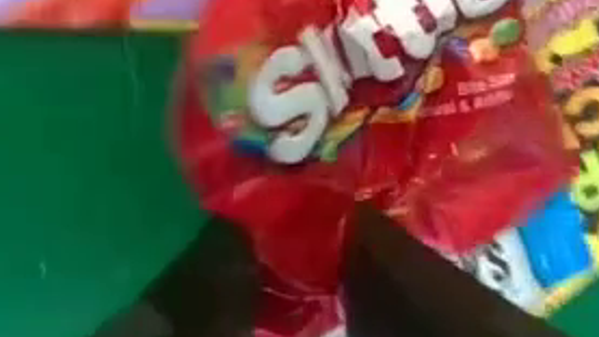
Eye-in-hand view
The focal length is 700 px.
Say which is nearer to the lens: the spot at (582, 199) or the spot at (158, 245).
The spot at (158, 245).
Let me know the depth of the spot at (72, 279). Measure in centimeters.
About 10.7 cm.
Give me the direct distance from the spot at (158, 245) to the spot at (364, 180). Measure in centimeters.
About 3.5 cm.
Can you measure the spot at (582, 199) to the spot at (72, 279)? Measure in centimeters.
About 9.1 cm.
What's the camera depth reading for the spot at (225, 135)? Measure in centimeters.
About 9.1 cm.
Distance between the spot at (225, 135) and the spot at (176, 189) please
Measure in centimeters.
About 2.3 cm.
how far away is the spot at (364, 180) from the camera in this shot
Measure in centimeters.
About 10.0 cm.
